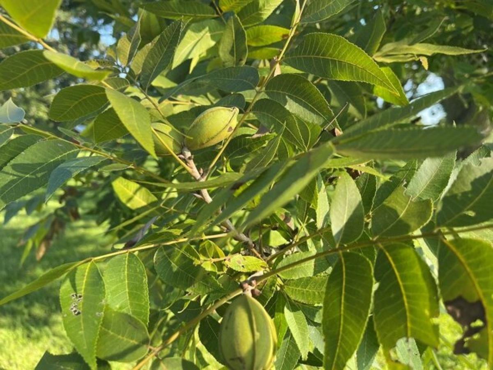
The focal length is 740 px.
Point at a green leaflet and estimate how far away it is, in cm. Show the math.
Location: (407, 142)
Edges: (336, 148), (481, 136)
Size in pixels = sqrt((481 - 336)**2 + (148 - 136)**2) = 145 px
Actual size ~ 10.0 cm
Distance from the camera = focal length * actual size / size in pixels = 740 * 10.0 / 145 = 51.0 cm
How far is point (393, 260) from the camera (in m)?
0.609
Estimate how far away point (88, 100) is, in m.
0.722
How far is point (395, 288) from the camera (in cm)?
60.0
